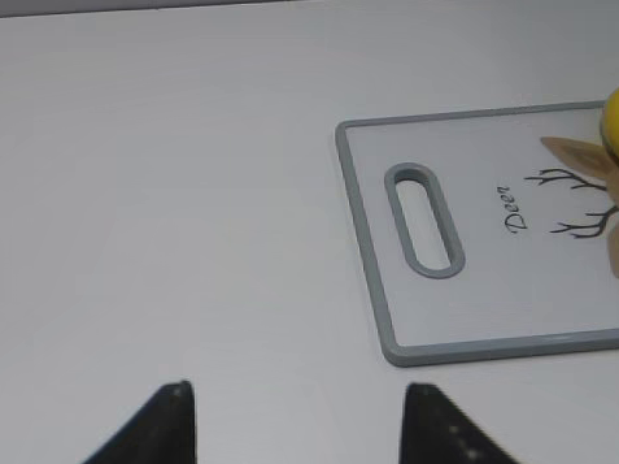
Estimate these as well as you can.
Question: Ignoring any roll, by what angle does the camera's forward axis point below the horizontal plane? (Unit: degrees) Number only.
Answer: 48

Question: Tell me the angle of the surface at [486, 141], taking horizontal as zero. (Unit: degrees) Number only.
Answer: 1

